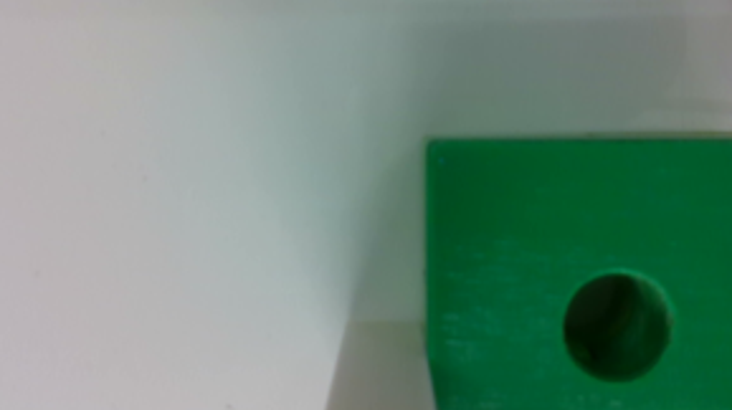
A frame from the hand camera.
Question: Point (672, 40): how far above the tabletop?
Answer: About 0.0 cm.

